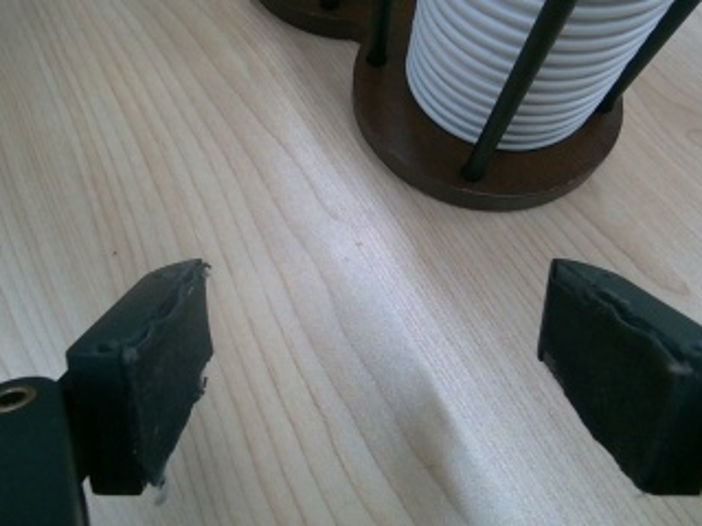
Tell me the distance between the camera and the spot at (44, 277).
~6.5in
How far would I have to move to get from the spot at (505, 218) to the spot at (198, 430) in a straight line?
~5.1in
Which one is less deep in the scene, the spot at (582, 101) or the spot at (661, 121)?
The spot at (582, 101)
